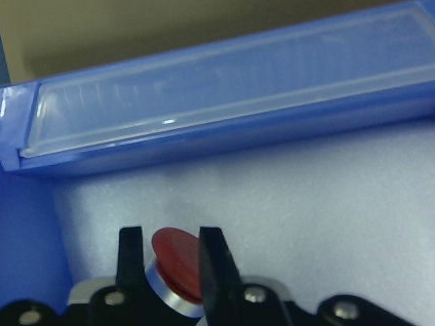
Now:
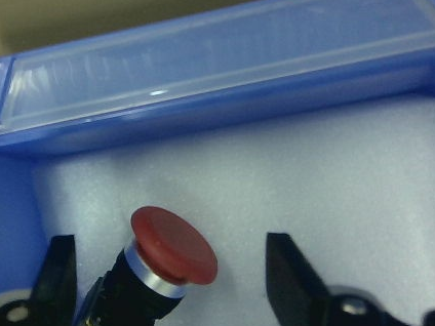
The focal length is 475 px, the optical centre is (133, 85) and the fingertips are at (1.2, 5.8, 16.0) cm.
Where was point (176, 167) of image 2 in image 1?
[194, 189]
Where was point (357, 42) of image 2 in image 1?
[371, 72]
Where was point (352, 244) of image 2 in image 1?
[366, 266]
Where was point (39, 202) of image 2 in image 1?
[61, 222]
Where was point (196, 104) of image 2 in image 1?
[216, 130]
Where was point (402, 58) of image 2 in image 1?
[414, 89]
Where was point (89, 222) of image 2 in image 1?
[109, 242]
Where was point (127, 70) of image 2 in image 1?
[150, 96]
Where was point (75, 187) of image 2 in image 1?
[96, 207]
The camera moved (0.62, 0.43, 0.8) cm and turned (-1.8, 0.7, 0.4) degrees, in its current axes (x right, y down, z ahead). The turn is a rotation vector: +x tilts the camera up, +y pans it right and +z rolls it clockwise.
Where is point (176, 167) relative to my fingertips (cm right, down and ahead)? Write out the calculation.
In image 1: (194, 189)
Lens distortion: small
With the camera's turn undone = (194, 189) rotated by (1.8, -0.7, -0.4) degrees = (188, 173)
Parallax in x = 188 − 176 = 12 px
Pixels from centre = 188 − 133 = 55 px
Depth = (focal length × move right − pixels from centre × move ahead) ÷ parallax = (475 × 0.62 − 55 × 0.8) ÷ 12 = (294.5 − 44) ÷ 12 = 250.5 ÷ 12 = 20.9 cm
Right of the camera = (x − centre x) × depth ÷ focal length = (176 − 133) × 20.9 ÷ 475 = 1.9 cm
Down from the camera = (y − centre y) × depth ÷ focal length = (167 − 85) × 20.9 ÷ 475 = 3.6 cm
Offset = (right, down, depth) − fingertips = (1.9, 3.6, 20.9) − (1.2, 5.8, 16.0) = (0.7, -2.2, 4.9) cm
Is that point where the fingertips would close? no
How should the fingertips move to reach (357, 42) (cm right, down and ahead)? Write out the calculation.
In image 1: (371, 72)
Lens distortion: small
With the camera's turn undone = (371, 72) rotated by (1.8, -0.7, -0.4) degrees = (364, 56)
Parallax in y = 56 − 42 = 14 px
Pixels from centre = 56 − 85 = -29 px
Depth = (focal length × move down − pixels from centre × move ahead) ÷ parallax = (475 × 0.43 − (-29) × 0.8) ÷ 14 = (204.25 − (-23.2)) ÷ 14 = 227.45 ÷ 14 = 16.2 cm
Right of the camera = (x − centre x) × depth ÷ focal length = (357 − 133) × 16.2 ÷ 475 = 7.6 cm
Down from the camera = (y − centre y) × depth ÷ focal length = (42 − 85) × 16.2 ÷ 475 = -1.5 cm
Offset = (right, down, depth) − fingertips = (7.6, -1.5, 16.2) − (1.2, 5.8, 16.0) = (6.4, -7.3, 0.2) cm
Is that point where the fingertips would close? no
